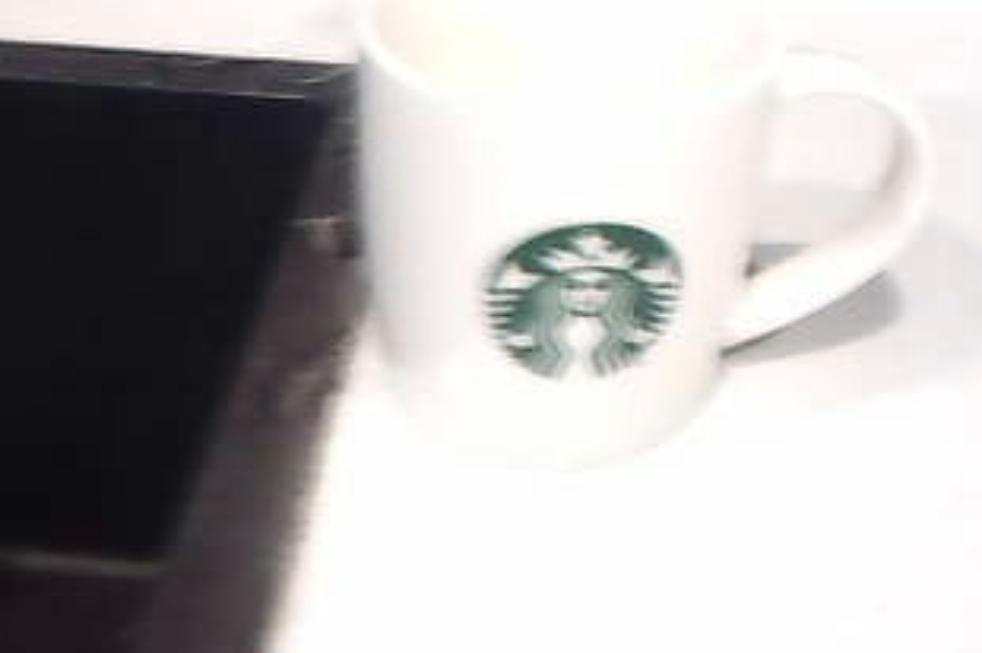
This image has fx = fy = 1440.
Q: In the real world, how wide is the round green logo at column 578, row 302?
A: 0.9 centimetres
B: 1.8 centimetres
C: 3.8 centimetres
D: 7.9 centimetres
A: C
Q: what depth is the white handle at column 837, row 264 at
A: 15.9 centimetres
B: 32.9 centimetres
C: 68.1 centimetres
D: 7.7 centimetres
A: B
